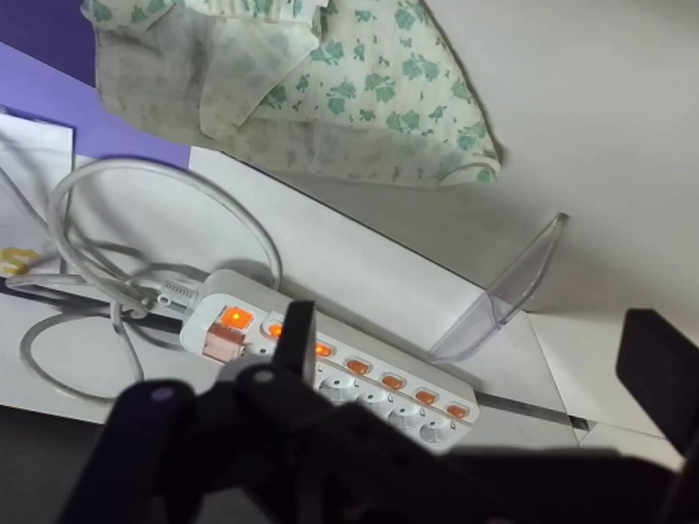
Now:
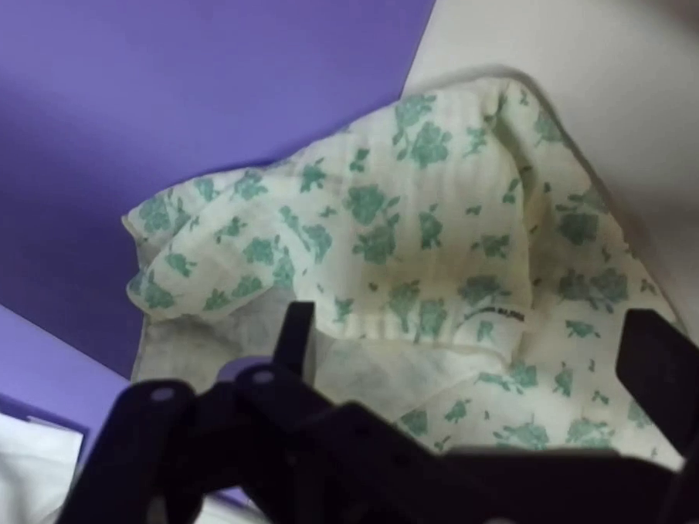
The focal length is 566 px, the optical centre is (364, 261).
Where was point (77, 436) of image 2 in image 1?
[69, 130]
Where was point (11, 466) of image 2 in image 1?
[29, 158]
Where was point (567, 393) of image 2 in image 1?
[362, 59]
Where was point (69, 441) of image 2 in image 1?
[64, 134]
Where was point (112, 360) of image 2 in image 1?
[77, 70]
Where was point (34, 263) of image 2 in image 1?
[15, 8]
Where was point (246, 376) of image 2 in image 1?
on the gripper
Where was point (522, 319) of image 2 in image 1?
out of view
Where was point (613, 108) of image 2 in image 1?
out of view
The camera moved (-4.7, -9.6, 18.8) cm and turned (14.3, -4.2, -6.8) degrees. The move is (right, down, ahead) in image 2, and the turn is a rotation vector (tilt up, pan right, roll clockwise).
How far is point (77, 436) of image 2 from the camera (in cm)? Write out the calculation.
In image 1: (69, 130)
Lens distortion: small
With the camera's turn undone = (69, 130) rotated by (-14.3, 4.2, 6.8) degrees = (136, 246)
Shift in y = 246 - 436 = -190 px
Pixels from centre = 246 - 261 = -15 px
Depth = (focal length * move down - pixels from centre * move ahead) / shift = (566 * (-9.6) - (-15) * 18.8) / (-190) = (-5433.6 - (-282)) / (-190) = -5151.6 / (-190) = 27.1 cm
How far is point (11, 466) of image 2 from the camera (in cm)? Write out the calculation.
In image 1: (29, 158)
Lens distortion: small
With the camera's turn undone = (29, 158) rotated by (-14.3, 4.2, 6.8) degrees = (95, 267)
Shift in y = 267 - 466 = -199 px
Pixels from centre = 267 - 261 = 6 px
Depth = (focal length * move down - pixels from centre * move ahead) / shift = (566 * (-9.6) - 6 * 18.8) / (-199) = (-5433.6 - 112.8) / (-199) = -5546.4 / (-199) = 27.9 cm
